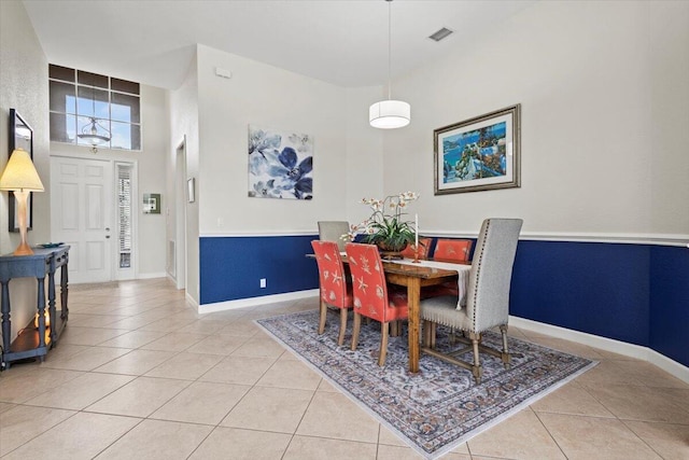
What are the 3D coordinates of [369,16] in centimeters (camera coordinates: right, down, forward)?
(25, -215, 321)

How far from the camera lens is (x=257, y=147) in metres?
4.16

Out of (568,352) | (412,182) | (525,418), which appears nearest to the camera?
(525,418)

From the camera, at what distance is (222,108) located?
390 centimetres

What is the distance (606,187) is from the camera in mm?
2623

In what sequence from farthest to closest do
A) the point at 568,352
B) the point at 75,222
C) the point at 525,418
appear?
the point at 75,222 > the point at 568,352 > the point at 525,418

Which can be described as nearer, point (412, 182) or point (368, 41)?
point (368, 41)

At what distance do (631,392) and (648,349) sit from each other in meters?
0.70

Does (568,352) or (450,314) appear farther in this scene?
(568,352)

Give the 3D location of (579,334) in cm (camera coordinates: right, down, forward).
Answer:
(205, 91, 278)

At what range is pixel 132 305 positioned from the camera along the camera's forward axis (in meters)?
4.07

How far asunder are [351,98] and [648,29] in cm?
345

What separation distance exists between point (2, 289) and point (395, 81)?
4769 millimetres

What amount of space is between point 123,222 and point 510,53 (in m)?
6.51

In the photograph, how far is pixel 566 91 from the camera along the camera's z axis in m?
2.86

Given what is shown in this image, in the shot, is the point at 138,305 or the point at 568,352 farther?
the point at 138,305

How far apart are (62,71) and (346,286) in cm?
619

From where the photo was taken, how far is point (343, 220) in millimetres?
5008

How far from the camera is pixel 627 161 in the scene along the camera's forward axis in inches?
98.5

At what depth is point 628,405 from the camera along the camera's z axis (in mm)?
1810

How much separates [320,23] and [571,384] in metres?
3.80

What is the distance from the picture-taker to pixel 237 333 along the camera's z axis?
3.07 m

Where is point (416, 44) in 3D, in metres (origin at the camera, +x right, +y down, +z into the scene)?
(0.84, -2.18, 3.76)
